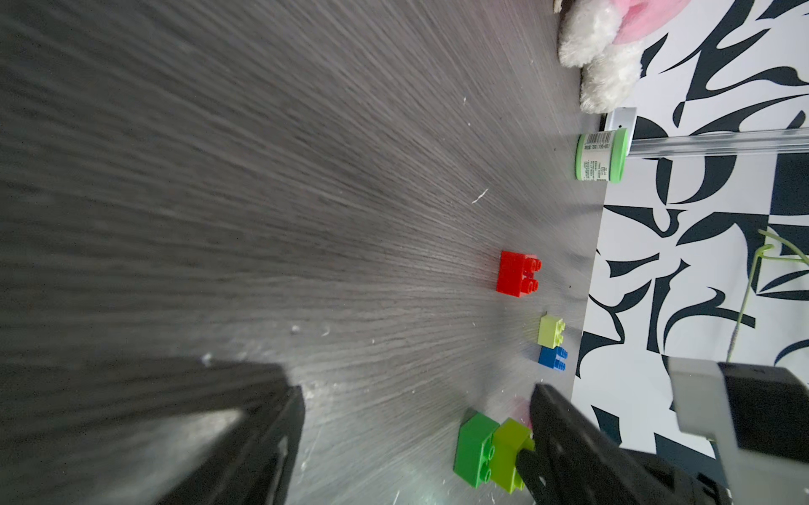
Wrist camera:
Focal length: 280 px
the lego at <518, 285> L-R distance from jaws - Right by 8 cm.
jaw tips to the lego at <518, 285> forward along the gripper's pointing direction - 12 cm.
